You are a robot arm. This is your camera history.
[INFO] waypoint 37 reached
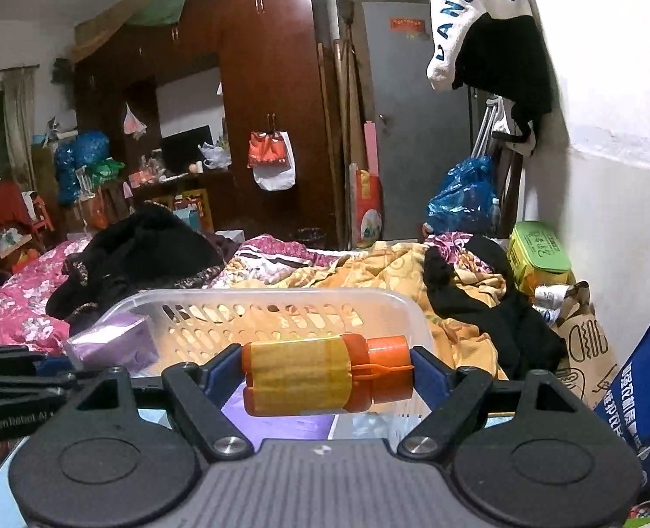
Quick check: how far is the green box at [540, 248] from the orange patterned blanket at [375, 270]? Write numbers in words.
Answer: Fifty-eight centimetres.
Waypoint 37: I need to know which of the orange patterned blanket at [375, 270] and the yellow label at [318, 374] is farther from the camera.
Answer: The orange patterned blanket.
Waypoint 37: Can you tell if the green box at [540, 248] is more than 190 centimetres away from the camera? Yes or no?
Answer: No.
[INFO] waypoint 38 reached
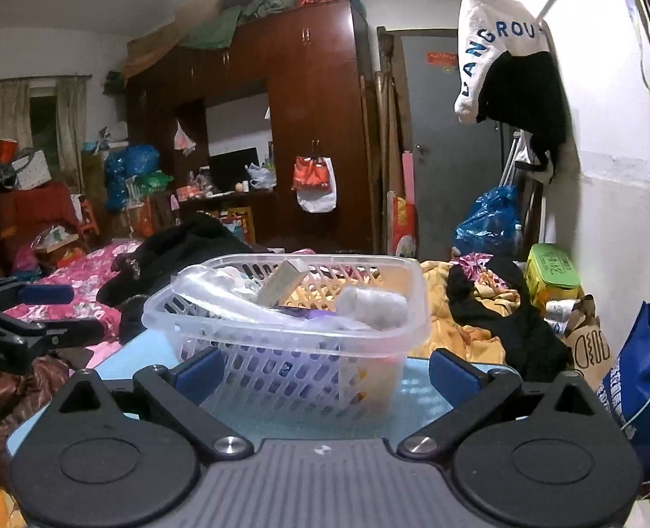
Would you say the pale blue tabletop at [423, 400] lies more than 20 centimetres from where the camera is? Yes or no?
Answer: Yes.
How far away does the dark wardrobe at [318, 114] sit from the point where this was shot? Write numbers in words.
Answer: Two hundred thirty-six centimetres.
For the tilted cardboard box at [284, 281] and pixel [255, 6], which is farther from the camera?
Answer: Pixel [255, 6].
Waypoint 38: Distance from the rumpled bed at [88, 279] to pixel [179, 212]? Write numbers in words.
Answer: One hundred seventy-two centimetres.
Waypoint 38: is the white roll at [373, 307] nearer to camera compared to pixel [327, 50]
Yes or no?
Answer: Yes.
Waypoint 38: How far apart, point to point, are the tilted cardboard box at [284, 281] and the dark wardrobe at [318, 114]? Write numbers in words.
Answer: Two hundred thirty-three centimetres.
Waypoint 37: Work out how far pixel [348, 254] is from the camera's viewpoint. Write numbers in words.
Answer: One hundred thirty-six centimetres.
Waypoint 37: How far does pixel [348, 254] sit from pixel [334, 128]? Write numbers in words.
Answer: One hundred thirty-two centimetres.
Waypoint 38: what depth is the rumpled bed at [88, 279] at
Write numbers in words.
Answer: One hundred forty-eight centimetres.
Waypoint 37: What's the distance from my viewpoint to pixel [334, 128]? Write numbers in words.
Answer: Two hundred twenty-seven centimetres.
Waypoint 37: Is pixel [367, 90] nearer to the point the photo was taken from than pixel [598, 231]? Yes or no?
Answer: No.
